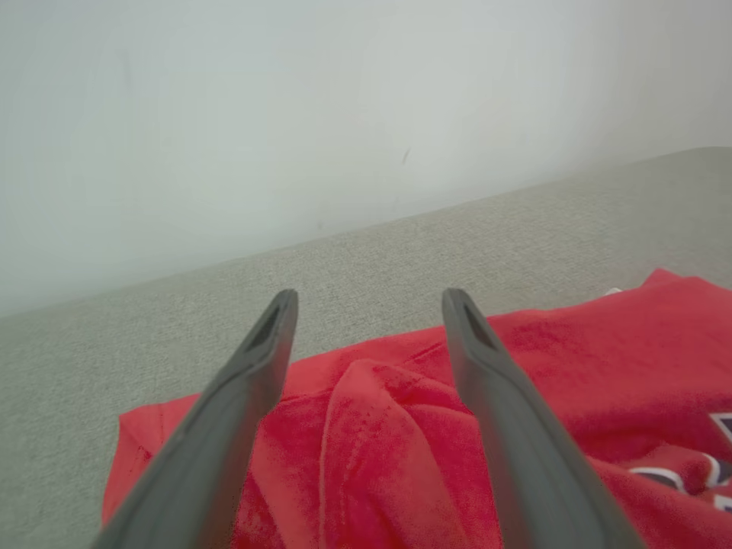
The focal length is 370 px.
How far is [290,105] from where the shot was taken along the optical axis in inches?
15.44

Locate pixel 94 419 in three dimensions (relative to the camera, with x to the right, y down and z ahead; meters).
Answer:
(-0.136, 0.073, 0.175)

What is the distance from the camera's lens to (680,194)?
0.381m

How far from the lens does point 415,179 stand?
0.492m

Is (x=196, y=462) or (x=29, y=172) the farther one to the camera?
(x=29, y=172)

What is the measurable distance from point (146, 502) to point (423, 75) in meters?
0.465

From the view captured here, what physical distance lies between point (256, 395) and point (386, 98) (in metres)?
0.415

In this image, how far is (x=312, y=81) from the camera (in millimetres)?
388

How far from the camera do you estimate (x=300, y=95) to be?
39.0cm

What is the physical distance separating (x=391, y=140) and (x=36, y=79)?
34.8cm

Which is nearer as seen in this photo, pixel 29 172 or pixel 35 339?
pixel 35 339

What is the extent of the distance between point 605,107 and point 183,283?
0.607 meters

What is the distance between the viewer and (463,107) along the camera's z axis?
461 millimetres

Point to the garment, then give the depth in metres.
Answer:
[563,397], 0.144 metres

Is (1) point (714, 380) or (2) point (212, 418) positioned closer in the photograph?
(2) point (212, 418)

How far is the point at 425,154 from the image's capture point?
0.479m

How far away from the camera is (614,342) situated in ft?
0.508

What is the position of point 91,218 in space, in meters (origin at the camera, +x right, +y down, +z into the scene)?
(-0.288, -0.059, 0.380)
